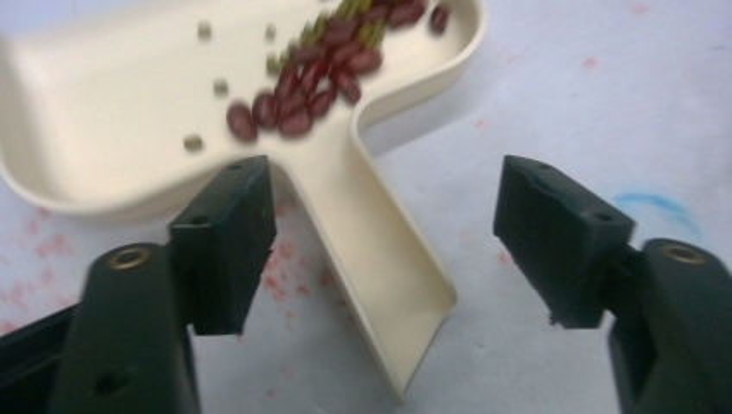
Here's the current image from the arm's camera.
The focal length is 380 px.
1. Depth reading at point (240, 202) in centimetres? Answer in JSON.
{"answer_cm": 8.1}
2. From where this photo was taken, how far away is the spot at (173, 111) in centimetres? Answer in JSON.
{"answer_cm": 14.6}
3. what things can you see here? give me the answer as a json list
["cream scoop-shaped tray", "dark red beans", "small green beans", "black gripper fingers", "pale surface with red and blue marks"]
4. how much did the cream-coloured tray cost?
can't tell from the photo
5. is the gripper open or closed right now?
the gripper is open.
